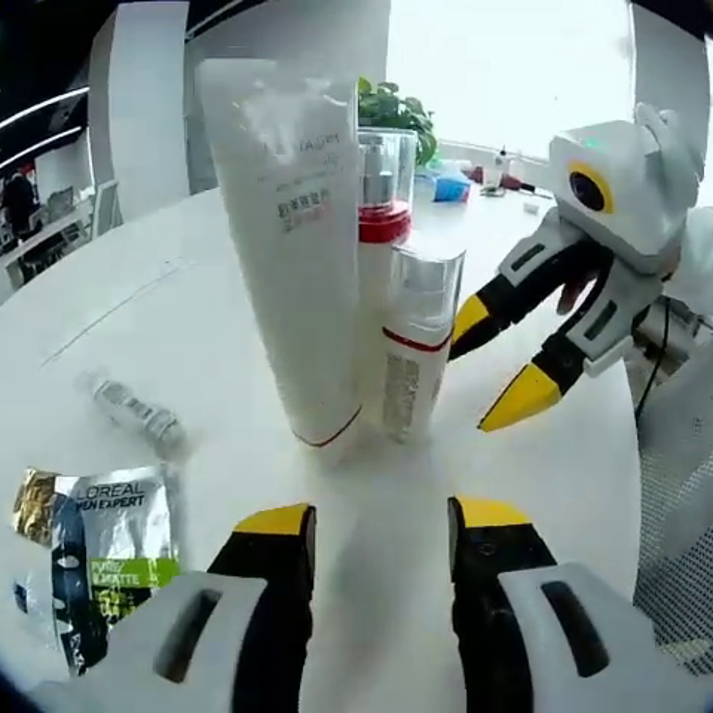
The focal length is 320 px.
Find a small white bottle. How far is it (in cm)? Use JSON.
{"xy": [422, 303], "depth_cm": 12.3}
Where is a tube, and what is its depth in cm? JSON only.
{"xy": [280, 127], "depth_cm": 6.0}
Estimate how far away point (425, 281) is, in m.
0.12
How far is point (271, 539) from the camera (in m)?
0.08
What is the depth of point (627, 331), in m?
0.12
